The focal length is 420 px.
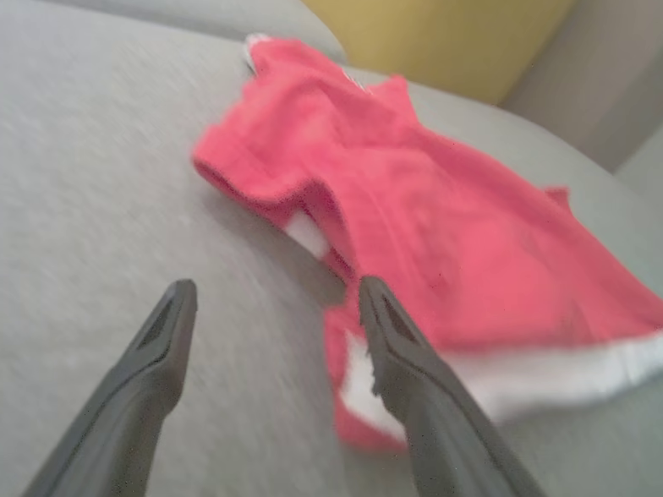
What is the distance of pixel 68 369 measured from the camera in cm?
11.3

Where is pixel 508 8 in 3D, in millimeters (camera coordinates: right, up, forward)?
(282, 384, 676)

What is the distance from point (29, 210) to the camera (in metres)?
0.136

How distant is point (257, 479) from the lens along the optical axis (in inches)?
4.89

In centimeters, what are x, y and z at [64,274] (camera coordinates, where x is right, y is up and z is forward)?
(-9.0, -0.9, 12.9)

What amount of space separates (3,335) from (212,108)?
171mm

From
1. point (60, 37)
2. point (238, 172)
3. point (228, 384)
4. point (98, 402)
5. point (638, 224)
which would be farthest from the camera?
point (638, 224)

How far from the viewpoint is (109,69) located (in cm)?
22.1

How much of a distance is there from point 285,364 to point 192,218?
0.236 feet

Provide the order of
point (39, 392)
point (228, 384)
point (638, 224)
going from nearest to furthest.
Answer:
point (39, 392) < point (228, 384) < point (638, 224)

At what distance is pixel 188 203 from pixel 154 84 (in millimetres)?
106

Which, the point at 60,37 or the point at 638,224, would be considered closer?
the point at 60,37

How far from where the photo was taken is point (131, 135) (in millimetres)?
188

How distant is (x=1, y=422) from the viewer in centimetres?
9.8

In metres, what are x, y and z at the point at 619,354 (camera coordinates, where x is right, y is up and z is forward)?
(0.171, -0.063, 0.272)

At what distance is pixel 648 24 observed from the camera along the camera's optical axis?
0.651 metres

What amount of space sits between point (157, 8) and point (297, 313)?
18.99 inches

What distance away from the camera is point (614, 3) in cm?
67.5

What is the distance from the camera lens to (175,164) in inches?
7.39

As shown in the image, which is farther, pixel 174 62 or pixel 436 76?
pixel 436 76

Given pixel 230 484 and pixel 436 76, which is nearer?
pixel 230 484

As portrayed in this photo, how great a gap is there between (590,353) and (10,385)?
0.926 ft

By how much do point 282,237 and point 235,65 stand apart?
0.179 meters
